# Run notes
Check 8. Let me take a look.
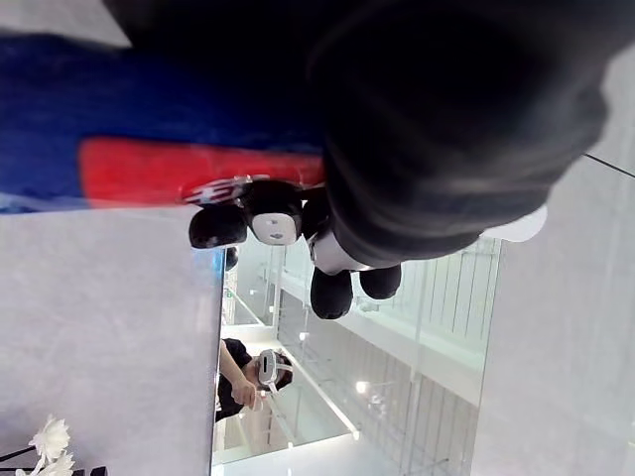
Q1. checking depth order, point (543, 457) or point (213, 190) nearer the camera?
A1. point (213, 190)

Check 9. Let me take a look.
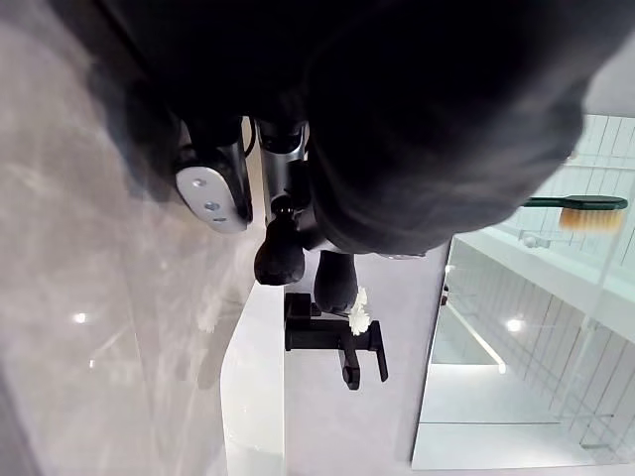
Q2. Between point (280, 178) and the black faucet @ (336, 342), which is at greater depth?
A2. black faucet @ (336, 342)

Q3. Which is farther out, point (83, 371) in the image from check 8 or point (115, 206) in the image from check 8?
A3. point (83, 371) in the image from check 8

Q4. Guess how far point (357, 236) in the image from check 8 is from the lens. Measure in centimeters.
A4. 7.2

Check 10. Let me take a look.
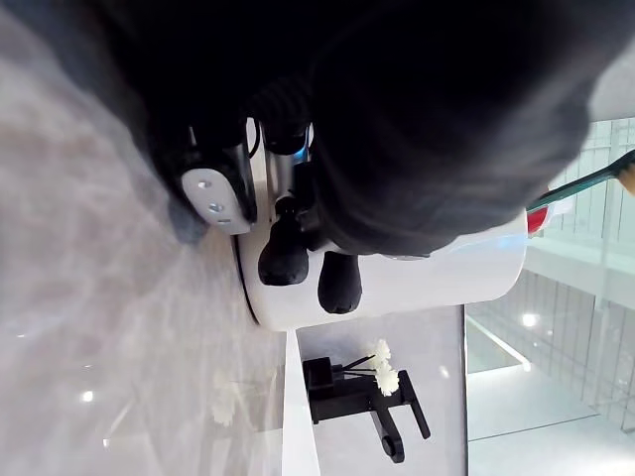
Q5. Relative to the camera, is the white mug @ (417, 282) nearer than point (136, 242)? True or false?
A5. false

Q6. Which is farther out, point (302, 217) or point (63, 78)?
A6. point (302, 217)

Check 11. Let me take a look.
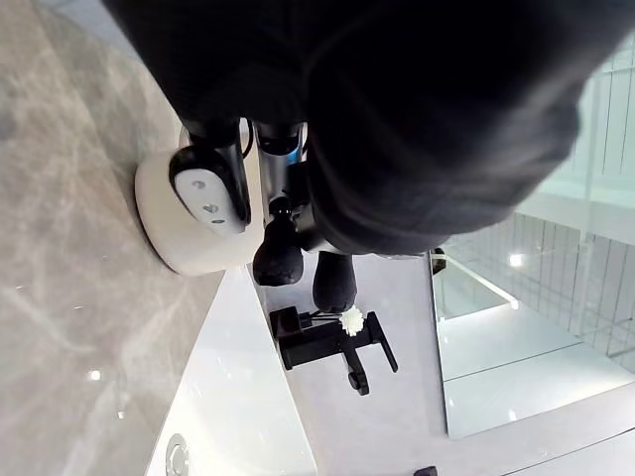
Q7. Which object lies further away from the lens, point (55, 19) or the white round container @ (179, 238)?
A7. white round container @ (179, 238)

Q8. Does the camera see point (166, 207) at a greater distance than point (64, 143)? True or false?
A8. true

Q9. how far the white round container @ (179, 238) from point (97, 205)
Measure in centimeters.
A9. 5.1

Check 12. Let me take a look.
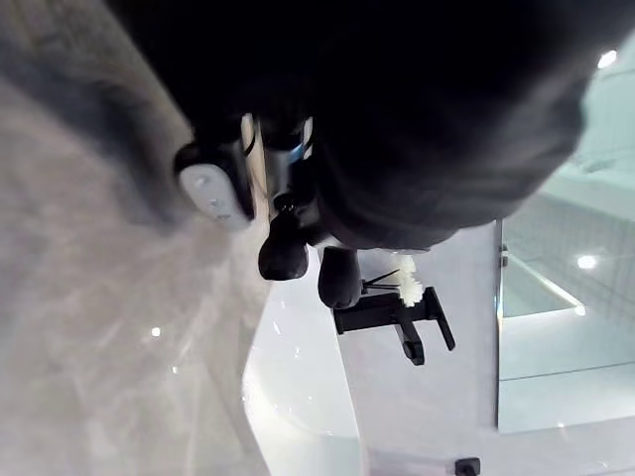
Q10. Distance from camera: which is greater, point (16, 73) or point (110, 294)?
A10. point (110, 294)

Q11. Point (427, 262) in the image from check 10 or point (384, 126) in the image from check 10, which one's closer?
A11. point (384, 126) in the image from check 10

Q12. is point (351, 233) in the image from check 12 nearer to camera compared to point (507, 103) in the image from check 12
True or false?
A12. false

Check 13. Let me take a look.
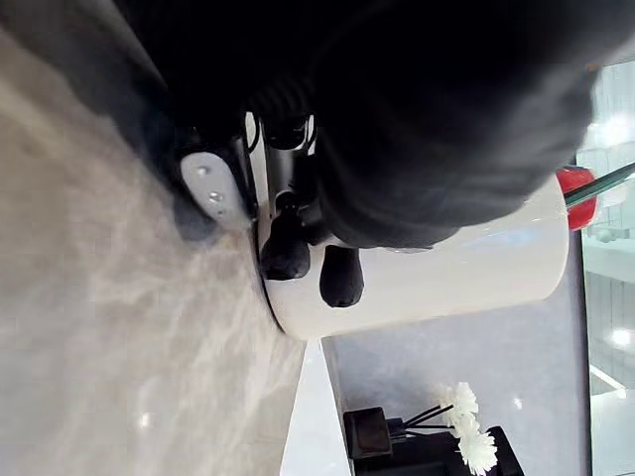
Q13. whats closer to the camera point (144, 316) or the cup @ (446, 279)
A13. point (144, 316)

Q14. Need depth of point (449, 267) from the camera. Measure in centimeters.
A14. 13.5

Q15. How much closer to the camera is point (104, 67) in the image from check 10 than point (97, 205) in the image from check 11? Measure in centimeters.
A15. 4.2

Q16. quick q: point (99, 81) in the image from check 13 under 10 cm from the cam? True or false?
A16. true

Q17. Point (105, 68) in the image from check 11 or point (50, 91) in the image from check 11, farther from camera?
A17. point (105, 68) in the image from check 11

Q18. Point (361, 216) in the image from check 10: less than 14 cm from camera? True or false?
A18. true

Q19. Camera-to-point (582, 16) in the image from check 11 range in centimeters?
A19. 3.7

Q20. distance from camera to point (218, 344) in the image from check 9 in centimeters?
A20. 13.0

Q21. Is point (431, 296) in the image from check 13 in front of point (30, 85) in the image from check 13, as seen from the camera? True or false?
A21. false

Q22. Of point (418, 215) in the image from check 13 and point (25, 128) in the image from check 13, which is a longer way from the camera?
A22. point (418, 215) in the image from check 13

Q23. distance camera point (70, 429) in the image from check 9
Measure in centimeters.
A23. 5.8

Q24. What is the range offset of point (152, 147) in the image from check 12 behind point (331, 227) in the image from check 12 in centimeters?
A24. 4.1

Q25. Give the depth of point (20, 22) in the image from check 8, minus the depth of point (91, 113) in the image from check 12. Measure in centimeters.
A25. 15.1

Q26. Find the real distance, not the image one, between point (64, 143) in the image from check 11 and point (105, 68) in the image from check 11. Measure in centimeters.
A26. 5.0

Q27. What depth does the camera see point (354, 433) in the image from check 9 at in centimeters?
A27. 65.3

